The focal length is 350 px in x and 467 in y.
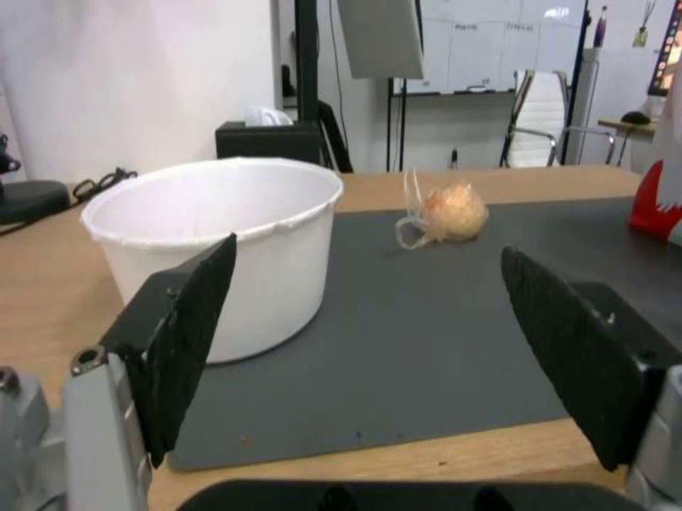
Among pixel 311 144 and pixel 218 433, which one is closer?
pixel 218 433

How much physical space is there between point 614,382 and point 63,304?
454mm

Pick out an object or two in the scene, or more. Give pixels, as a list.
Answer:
- bowl (212,228)

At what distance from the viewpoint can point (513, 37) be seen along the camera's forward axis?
2.854 metres

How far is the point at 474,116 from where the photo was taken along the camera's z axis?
10.415 ft

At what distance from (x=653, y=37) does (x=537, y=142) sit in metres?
1.915

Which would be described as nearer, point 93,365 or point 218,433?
point 93,365

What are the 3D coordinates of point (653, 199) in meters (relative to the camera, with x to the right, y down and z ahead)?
(0.458, -0.063, 0.502)

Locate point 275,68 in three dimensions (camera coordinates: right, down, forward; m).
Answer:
(-0.159, -0.341, 0.834)

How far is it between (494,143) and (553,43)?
0.741 m

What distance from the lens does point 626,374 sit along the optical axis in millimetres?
76

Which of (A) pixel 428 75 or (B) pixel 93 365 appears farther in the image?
(A) pixel 428 75

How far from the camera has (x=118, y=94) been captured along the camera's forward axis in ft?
2.369

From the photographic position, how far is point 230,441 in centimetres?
22.7

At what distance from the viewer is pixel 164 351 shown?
8.2 centimetres

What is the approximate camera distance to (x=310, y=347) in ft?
0.992

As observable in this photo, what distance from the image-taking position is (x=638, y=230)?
528 millimetres

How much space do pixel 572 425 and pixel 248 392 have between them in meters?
0.234
